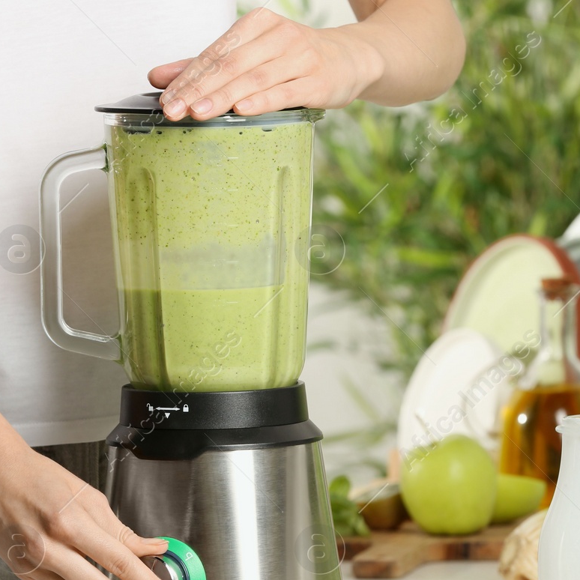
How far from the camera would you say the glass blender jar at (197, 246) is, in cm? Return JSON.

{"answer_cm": 110.8}

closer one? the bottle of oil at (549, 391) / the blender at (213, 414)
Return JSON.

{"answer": "blender"}

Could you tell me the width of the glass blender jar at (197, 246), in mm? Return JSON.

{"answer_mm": 164}

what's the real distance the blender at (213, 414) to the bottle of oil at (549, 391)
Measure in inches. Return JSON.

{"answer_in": 23.8}

